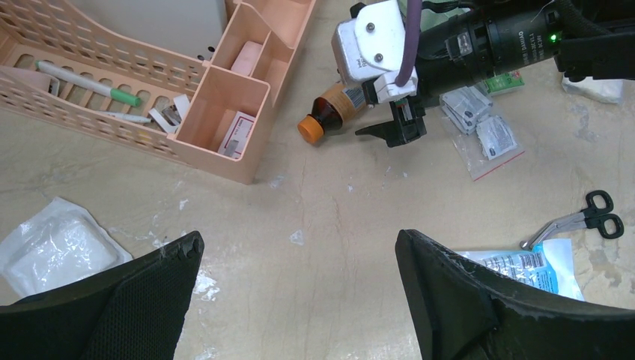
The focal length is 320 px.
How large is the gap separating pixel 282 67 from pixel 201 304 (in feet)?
0.943

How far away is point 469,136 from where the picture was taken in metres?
0.416

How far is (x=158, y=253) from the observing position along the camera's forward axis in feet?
0.365

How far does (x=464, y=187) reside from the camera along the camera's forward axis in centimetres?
39.9

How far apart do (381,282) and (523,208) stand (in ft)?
0.674

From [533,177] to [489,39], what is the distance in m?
0.255

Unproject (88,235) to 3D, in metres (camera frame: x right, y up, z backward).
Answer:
(-0.240, -0.054, -0.327)

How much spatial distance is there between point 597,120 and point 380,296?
0.396 m

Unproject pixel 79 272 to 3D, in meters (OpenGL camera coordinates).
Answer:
(-0.241, -0.089, -0.316)

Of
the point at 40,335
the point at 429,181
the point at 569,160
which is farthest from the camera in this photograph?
the point at 569,160

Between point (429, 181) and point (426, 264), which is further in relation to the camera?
point (429, 181)

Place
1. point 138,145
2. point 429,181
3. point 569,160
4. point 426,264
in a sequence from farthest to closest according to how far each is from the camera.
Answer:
1. point 569,160
2. point 429,181
3. point 138,145
4. point 426,264

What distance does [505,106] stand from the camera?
0.435m

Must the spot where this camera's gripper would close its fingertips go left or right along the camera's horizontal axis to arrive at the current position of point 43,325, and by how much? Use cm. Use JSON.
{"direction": "left", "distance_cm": 4.8}

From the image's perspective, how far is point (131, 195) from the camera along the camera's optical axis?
0.353m

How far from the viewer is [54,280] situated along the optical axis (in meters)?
0.312

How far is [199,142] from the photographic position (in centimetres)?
34.1

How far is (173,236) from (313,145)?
188 millimetres

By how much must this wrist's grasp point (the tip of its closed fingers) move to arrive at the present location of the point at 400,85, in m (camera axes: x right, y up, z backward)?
(0.060, 0.089, -0.065)

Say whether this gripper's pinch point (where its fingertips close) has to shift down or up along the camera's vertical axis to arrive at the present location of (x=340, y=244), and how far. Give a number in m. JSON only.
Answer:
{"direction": "down", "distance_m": 0.044}

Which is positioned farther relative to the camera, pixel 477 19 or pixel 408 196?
pixel 408 196

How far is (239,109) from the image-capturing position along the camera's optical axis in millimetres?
374

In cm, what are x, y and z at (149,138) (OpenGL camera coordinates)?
(-17.0, 4.4, -31.4)

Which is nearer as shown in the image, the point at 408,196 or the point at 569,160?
the point at 408,196

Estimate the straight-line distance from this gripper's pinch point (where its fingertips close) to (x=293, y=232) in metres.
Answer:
0.219

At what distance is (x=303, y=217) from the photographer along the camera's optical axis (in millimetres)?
368

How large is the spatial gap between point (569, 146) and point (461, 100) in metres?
0.168
